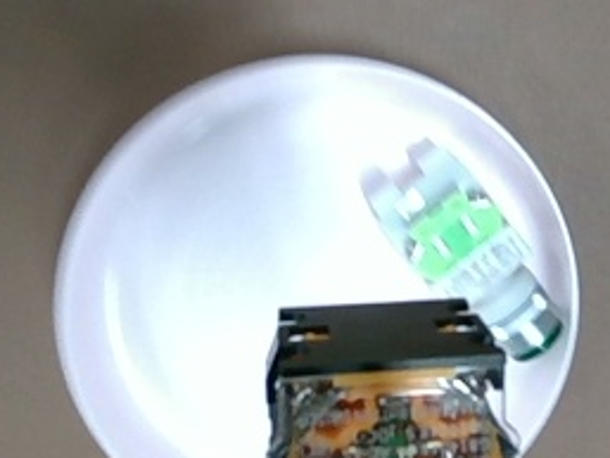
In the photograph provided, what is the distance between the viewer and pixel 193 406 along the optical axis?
34.9cm

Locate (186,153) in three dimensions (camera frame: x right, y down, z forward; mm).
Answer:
(-40, -26, 326)

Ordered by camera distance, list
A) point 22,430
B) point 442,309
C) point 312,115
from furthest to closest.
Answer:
point 22,430, point 312,115, point 442,309

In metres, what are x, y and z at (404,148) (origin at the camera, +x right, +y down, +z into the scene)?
(0.036, -0.029, 0.328)

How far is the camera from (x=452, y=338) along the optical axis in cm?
14.5

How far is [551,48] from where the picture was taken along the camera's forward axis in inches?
12.76

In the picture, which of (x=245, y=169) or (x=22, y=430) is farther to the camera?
(x=22, y=430)

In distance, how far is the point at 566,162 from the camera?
33.4 cm

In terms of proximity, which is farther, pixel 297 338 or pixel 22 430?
pixel 22 430

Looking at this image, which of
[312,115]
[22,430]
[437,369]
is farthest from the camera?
[22,430]

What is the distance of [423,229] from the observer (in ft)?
1.018

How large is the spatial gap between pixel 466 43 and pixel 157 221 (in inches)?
4.97

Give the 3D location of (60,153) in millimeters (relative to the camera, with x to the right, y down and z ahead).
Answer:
(-83, -26, 331)

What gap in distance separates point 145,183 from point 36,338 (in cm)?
7.1

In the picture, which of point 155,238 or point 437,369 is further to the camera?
point 155,238

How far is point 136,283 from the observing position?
0.338 metres

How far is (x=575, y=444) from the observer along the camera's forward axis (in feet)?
1.186

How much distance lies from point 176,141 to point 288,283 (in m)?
0.065

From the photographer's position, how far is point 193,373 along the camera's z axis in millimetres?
347

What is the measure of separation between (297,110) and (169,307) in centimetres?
8.5

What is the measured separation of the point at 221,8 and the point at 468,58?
0.289 ft

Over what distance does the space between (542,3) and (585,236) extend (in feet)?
0.292

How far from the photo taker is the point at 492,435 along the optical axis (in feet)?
0.441
